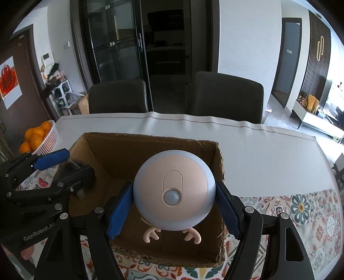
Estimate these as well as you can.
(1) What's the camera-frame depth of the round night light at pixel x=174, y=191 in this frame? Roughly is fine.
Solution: 0.09 metres
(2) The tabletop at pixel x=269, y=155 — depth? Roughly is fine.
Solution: 0.33 metres
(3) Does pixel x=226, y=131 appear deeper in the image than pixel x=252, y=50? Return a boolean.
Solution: false
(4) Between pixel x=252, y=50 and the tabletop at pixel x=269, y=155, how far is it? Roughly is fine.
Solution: 1.06 metres
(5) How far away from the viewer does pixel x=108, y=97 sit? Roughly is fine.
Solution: 0.55 metres
